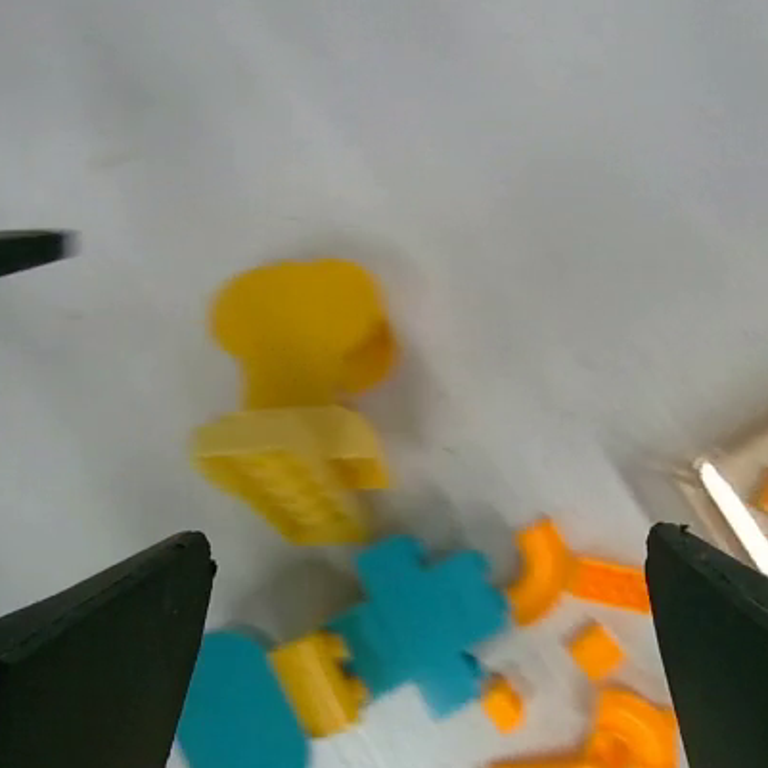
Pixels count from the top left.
[request] Exchanging the small yellow lego at <324, 696> with the orange curved lego at <533, 594>, does the small yellow lego at <324, 696> travel toward the image's left or right side?
A. right
B. left
[reply] A
[request] In the picture, if the small yellow lego at <324, 696> slid a little to the right, would the sideways gap between the small yellow lego at <324, 696> and the orange curved lego at <533, 594> widen?
A. yes
B. no
[reply] B
